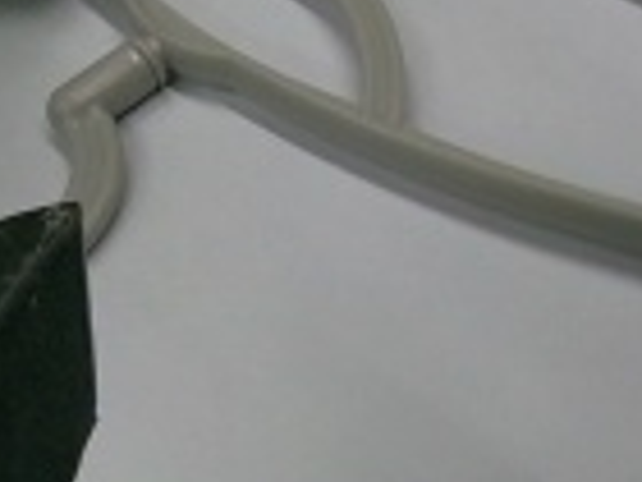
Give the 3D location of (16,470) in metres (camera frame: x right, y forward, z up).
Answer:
(-0.024, 0.081, -0.018)

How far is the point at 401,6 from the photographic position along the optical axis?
0.247 meters

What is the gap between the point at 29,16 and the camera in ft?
0.843

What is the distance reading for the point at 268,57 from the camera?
240 millimetres

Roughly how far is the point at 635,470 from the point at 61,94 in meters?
0.148

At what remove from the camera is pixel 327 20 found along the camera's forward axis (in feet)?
0.809

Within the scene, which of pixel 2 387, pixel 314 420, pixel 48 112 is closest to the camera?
pixel 2 387

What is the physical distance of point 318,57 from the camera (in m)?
0.238

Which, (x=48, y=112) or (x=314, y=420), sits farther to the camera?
(x=48, y=112)

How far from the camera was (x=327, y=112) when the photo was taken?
220mm

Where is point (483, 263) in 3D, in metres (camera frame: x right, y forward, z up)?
(0.032, 0.196, -0.004)

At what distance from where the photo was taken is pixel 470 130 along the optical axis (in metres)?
0.219

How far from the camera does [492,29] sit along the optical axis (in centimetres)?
23.8

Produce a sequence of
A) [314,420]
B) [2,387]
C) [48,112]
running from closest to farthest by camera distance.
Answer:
1. [2,387]
2. [314,420]
3. [48,112]

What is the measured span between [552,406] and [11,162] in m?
0.129

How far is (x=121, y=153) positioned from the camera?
0.222 m

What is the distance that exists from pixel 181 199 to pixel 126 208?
12 mm

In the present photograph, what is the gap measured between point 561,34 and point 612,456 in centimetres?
10.8

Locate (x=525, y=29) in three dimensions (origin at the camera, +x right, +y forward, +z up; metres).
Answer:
(0.049, 0.237, 0.051)

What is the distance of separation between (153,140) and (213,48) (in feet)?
0.093

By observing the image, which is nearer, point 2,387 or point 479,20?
point 2,387

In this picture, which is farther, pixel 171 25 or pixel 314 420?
pixel 171 25

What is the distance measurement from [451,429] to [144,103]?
4.25 inches
